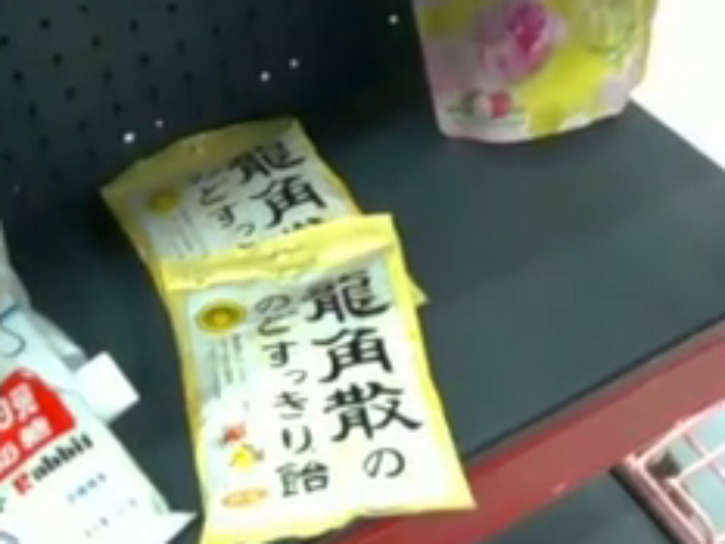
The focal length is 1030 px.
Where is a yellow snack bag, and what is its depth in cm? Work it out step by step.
Position in the image: (315, 408)
Endpoints: (189, 412), (423, 359)
Apparent size = sqrt((423 - 189)^2 + (412 - 359)^2) = 240 px
Actual size: about 12.0 cm
Distance = focal length * actual size / apparent size = 1030 * 12.0 / 240 = 51.5 cm
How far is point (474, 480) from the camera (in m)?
0.503
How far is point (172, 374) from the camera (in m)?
0.553
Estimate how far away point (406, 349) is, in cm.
52.1
